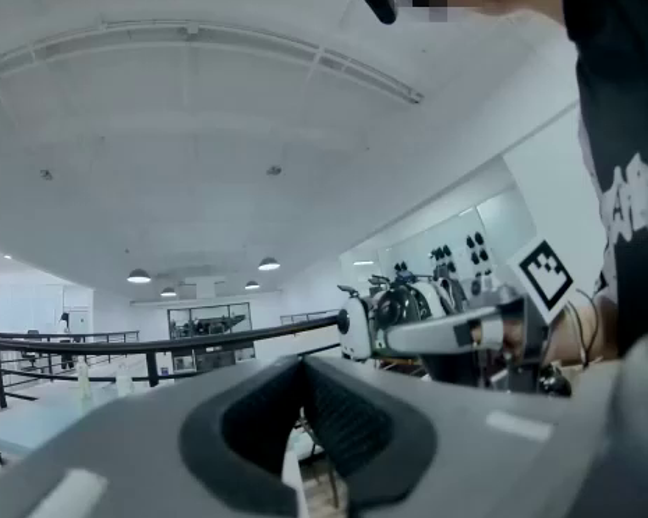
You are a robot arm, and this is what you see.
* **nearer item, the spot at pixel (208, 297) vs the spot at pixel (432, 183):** the spot at pixel (432, 183)
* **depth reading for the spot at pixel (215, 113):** 6.9 feet
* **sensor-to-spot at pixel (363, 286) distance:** 17.3 feet
